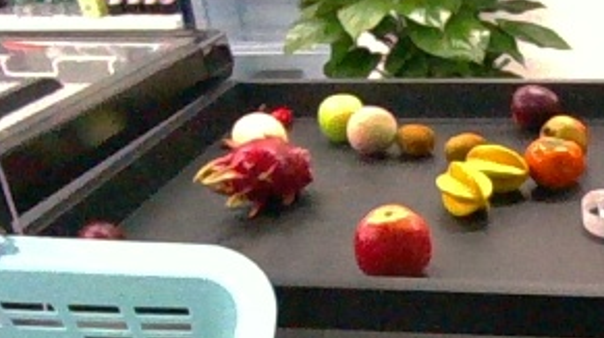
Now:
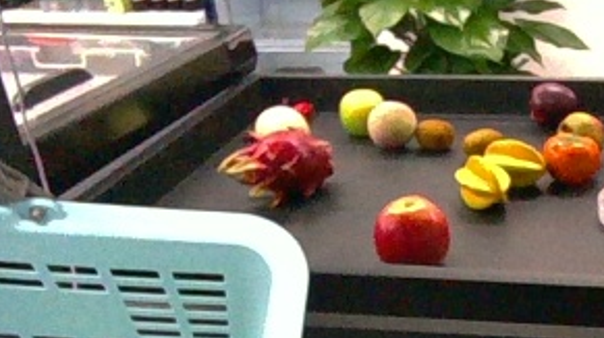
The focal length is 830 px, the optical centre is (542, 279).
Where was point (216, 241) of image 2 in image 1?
[178, 275]
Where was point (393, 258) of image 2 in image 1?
[373, 269]
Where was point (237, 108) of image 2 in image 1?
[213, 117]
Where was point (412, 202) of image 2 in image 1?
[392, 211]
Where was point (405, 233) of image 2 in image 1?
[385, 243]
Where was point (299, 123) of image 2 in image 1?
[277, 130]
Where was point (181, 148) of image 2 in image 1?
[156, 158]
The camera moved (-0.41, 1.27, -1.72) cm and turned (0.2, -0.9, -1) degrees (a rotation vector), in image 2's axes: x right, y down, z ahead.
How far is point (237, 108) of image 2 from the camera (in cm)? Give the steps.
Match in image 1: (213, 117)
Lens distortion: small
Without the rotation = (213, 117) rotated by (-0.2, 0.9, 1) degrees = (231, 115)
Parallax in y = 115 - 108 = 7 px, too small to triangulate
Depth by eye ≈ 138.1 cm
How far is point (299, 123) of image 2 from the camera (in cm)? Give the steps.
Match in image 1: (277, 130)
Lens distortion: small
Without the rotation = (277, 130) rotated by (-0.2, 0.9, 1) degrees = (294, 129)
Parallax in y = 129 - 123 = 6 px, too small to triangulate
Depth by eye ≈ 125.9 cm
